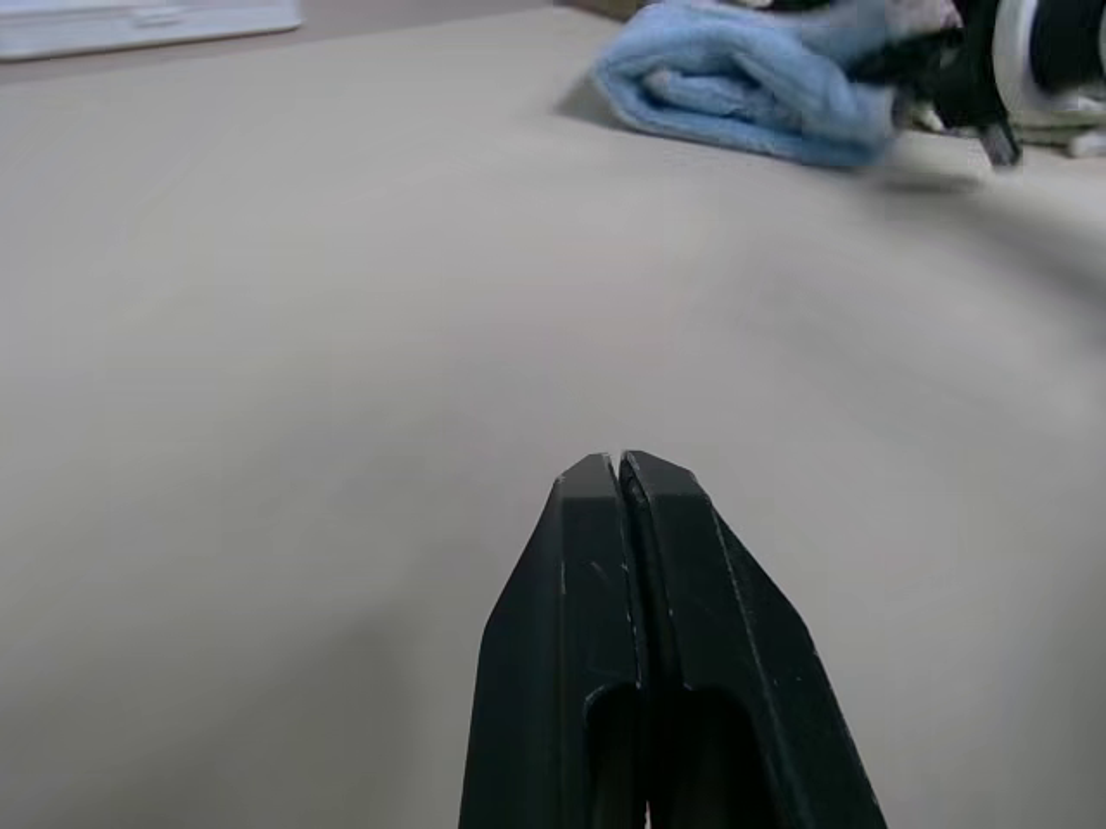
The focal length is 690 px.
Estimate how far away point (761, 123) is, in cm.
34.3
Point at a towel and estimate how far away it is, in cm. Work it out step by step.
Pixel: (738, 78)
Opposite edges: (597, 86), (859, 83)
Span in the image = √((859 − 597)² + (86 − 83)²) = 262 px
Real span ≈ 12.7 cm
Distance from the camera = focal length × real span / span in the image = 690 × 12.7 / 262 = 33.4 cm
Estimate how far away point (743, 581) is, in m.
0.068
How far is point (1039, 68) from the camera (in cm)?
26.3
